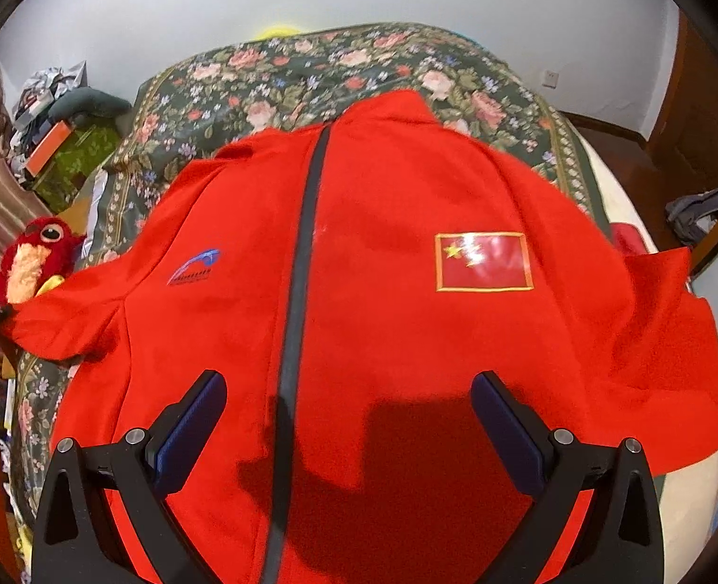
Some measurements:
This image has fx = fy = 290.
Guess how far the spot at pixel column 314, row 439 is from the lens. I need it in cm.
Roughly 13.9 cm from the viewpoint.

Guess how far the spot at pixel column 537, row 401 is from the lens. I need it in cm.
Roughly 12.4 cm from the viewpoint.

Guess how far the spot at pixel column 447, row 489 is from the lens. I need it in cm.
Roughly 11.5 cm from the viewpoint.

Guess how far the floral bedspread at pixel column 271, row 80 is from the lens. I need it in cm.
Roughly 34.8 cm from the viewpoint.

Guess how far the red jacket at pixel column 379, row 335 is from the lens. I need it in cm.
Roughly 15.4 cm from the viewpoint.

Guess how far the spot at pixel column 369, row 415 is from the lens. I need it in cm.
Roughly 13.9 cm from the viewpoint.

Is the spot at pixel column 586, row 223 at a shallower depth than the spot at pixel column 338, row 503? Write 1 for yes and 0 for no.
0

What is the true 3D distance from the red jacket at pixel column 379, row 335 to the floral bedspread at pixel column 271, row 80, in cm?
Just about 42.6 cm.

